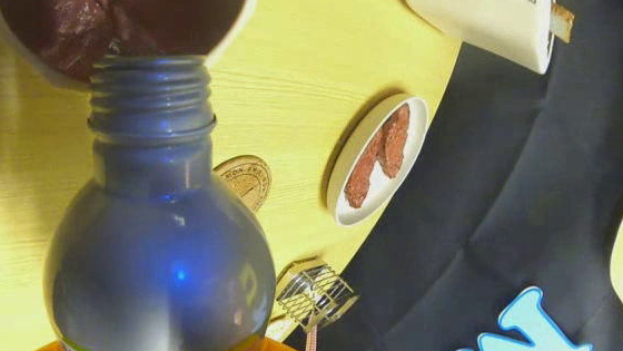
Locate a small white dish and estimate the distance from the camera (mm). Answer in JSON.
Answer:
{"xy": [376, 157], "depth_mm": 482}

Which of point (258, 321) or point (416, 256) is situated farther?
point (416, 256)

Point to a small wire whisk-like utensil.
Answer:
(315,294)

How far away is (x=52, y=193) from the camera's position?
0.19 metres

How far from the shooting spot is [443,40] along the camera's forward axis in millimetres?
495

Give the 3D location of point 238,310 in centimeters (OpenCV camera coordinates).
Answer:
(-1.5, 3.6, 7.9)

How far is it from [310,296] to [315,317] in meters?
0.04

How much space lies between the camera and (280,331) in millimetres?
702

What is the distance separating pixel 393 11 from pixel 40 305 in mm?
489

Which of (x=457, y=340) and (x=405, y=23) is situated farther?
(x=457, y=340)

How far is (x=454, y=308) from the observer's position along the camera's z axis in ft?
2.16

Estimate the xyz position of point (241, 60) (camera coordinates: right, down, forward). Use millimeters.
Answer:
(-47, -99, 260)

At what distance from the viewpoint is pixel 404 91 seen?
0.47 m

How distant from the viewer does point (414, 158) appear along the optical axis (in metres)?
0.55

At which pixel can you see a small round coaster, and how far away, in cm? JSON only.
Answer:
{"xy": [245, 177], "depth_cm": 32.8}

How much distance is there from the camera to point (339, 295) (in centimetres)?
53.6

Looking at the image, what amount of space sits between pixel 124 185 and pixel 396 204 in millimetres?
697

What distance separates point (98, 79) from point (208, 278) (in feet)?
0.18

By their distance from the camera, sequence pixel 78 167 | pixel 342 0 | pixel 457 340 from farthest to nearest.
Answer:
1. pixel 457 340
2. pixel 342 0
3. pixel 78 167

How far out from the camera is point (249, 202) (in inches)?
13.97

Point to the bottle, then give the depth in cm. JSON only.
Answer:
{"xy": [160, 271], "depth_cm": 6.8}
